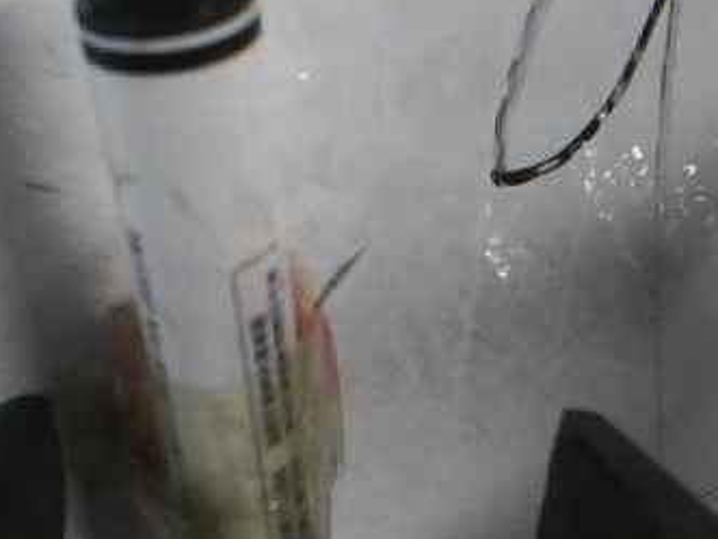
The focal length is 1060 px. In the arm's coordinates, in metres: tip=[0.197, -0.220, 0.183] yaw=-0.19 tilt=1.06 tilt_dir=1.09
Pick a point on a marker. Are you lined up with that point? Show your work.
Marker: at (165, 3)
Where the gripper would land if it went straight down: (292, 486)
Gap right in the picture ≈ -0.035 m
Gap up in the picture ≈ 0.022 m
Picture right, in the arm's axes = (cos(yaw), sin(yaw)) = (cos(-0.19), sin(-0.19)) = (0.982, -0.189)
Picture up, in the arm's axes = (-sin(yaw), cos(yaw)) = (0.189, 0.982)
Move = gap right × picture right + gap up × picture up = -0.035 × (0.982, -0.189) + 0.022 × (0.189, 0.982) = (-0.030, 0.028) m
Goal = tip + move = (0.197, -0.220) + (-0.030, 0.028) = (0.167, -0.192) m
Length of the move = √((-0.030)² + 0.028²) = 0.041 m
Lined up (within 0.02 m)? 0.041 ≥ 0.02, so no
